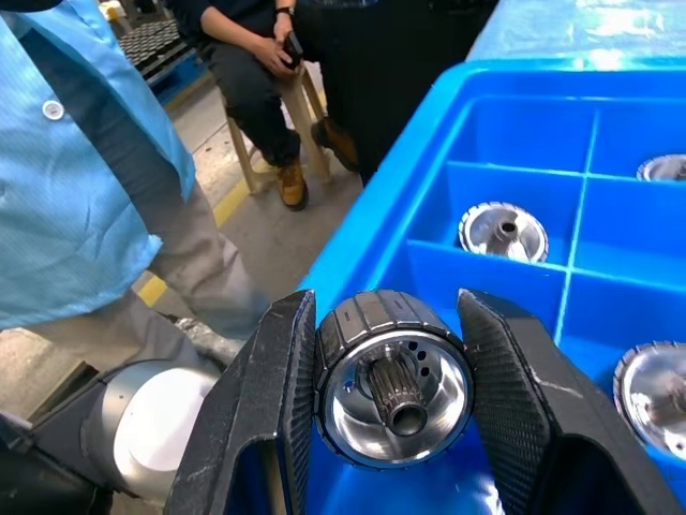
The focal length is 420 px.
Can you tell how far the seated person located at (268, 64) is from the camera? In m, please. 1.160m.
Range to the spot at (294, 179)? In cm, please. 138.4cm.
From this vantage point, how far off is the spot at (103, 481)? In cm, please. 28.7cm.
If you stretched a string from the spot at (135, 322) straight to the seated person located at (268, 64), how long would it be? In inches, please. 31.2in.
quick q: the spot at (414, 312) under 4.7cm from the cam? Nope.
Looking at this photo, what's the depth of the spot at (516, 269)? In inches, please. 5.6in.
